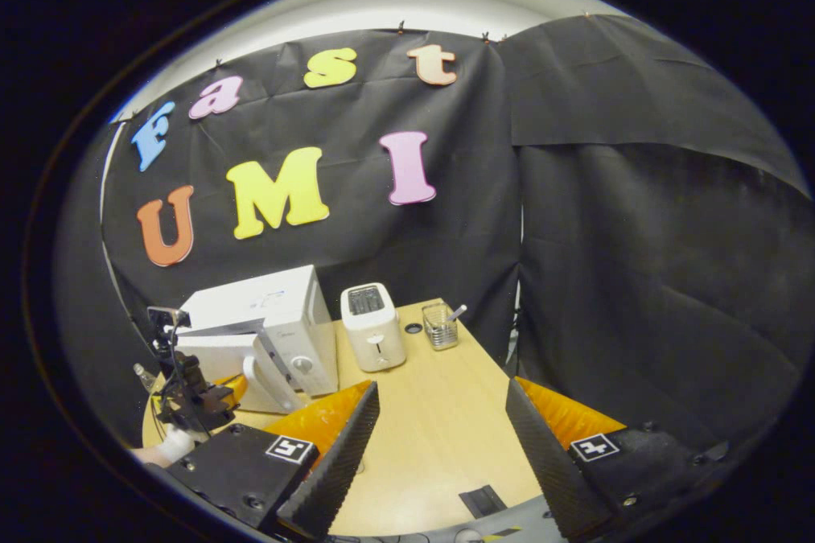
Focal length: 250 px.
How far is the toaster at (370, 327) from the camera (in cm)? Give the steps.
Physical size ≈ 12.8 cm
Endpoints: (347, 335), (398, 318)
Size in the image = √((398 − 347)² + (335 − 318)²) = 54 px
Distance = focal length × physical size ÷ size in the image = 250 × 12.8 ÷ 54 = 59.3 cm
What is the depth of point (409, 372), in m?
0.608
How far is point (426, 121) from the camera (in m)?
0.766
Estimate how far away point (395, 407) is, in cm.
50.2
